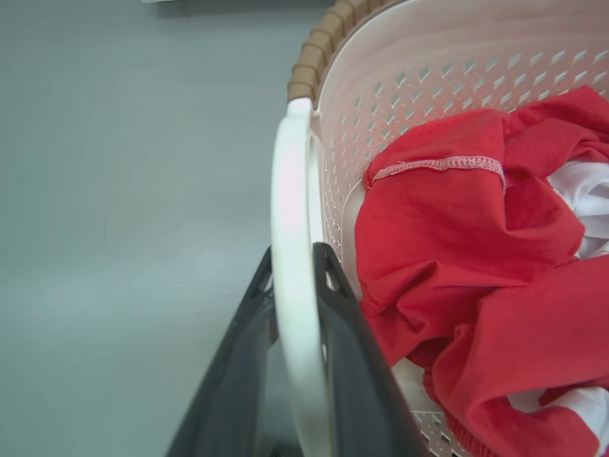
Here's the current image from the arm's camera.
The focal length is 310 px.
Operator: camera to point (78, 327) distance pls
Measure in centimetres.
Robot: 32.6
Operator: How far into the scene is point (81, 221), counting from the camera? Measure in centimetres.
Robot: 35.5
Operator: Guess how far point (216, 134) is from the lens. Measure in centimetres.
Robot: 38.6
